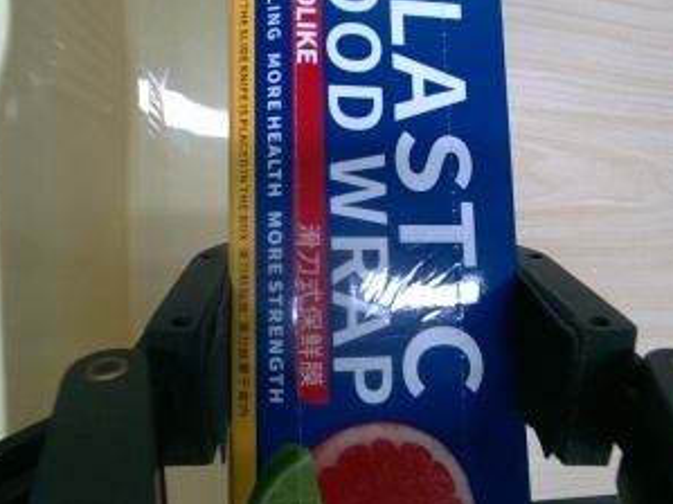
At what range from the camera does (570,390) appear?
0.076 metres

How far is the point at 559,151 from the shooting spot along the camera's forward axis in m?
0.348

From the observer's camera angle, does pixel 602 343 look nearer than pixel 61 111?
Yes

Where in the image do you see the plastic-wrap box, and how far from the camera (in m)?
(381, 248), 0.089 m

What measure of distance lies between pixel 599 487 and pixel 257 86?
17.18 inches

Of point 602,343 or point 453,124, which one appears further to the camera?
point 453,124

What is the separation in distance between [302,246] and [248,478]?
4.0 centimetres

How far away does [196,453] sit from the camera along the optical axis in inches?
2.93

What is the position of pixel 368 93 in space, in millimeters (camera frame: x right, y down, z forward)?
(6, -30, 92)

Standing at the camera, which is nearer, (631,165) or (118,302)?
(118,302)

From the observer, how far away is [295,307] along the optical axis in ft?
0.280

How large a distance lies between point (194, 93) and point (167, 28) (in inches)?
1.56

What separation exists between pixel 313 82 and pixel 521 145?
286mm

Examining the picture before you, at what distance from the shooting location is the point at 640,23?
351mm

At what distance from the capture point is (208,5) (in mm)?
281

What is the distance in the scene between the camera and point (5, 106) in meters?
0.143

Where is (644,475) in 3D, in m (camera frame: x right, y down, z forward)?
(0.041, 0.030, 0.067)

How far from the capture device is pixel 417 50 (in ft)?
0.310
